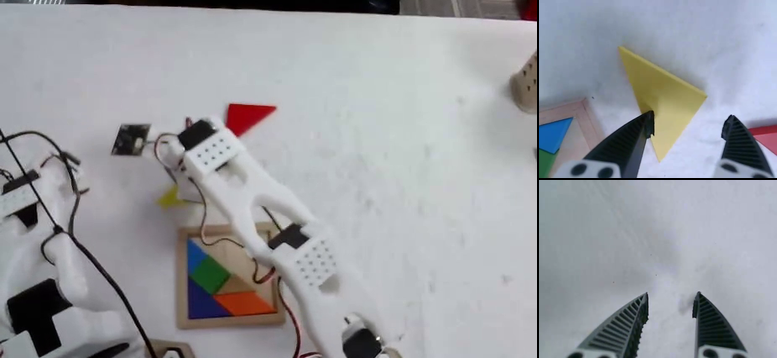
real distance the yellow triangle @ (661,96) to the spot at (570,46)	6.5 cm.
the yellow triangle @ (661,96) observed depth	11.7 cm.
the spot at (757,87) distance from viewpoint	12.1 cm.
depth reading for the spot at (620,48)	10.4 cm.
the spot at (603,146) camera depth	8.8 cm.
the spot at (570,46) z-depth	10.3 cm.
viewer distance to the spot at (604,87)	11.4 cm.
